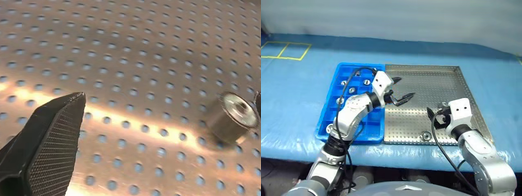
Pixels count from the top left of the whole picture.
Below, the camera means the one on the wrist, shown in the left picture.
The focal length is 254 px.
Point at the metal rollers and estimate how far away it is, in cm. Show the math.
Location: (230, 116)
Edge pixels: (211, 134), (246, 102)
Size in the image = √((246 − 211)² + (134 − 102)²) = 47 px
True size ≈ 4.2 cm
Depth = focal length × true size / size in the image = 254 × 4.2 / 47 = 22.7 cm
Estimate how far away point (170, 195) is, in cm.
19.1
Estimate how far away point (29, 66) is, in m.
0.236
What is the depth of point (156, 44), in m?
0.278
